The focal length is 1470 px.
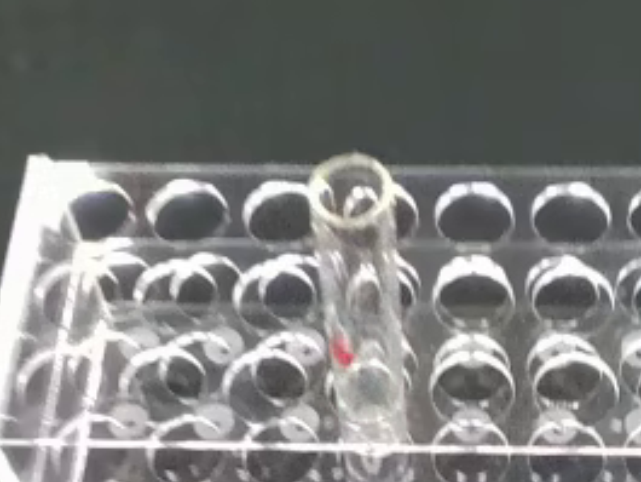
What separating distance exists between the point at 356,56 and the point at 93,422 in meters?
0.165

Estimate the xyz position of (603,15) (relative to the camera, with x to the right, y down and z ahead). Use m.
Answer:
(0.095, -0.076, 0.496)

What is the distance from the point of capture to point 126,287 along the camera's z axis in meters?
0.409

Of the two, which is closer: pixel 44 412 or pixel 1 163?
pixel 44 412

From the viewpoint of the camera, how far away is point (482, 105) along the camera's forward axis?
47.7 cm

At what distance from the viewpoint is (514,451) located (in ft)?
1.228

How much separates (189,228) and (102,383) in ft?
0.170

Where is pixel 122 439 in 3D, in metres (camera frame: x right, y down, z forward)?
(-0.052, 0.052, 0.391)

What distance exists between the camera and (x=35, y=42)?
505 millimetres

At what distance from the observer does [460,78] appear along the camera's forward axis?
1.588ft

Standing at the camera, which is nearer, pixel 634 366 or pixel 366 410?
pixel 366 410

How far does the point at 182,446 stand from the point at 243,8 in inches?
7.02

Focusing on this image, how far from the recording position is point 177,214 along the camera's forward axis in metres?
0.419

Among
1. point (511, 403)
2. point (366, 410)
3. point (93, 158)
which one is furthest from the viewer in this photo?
point (93, 158)

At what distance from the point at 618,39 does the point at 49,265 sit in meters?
0.214

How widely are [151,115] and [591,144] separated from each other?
142 millimetres

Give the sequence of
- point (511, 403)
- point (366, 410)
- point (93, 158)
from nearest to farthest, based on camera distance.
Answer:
point (366, 410) → point (511, 403) → point (93, 158)

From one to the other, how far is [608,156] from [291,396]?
0.446 feet

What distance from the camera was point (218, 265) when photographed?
1.338ft

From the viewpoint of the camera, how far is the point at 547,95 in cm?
47.7

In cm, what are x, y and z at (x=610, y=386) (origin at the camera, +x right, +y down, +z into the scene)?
(7.7, 3.9, 38.9)

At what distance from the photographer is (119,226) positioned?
413 millimetres

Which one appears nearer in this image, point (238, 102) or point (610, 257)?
point (610, 257)
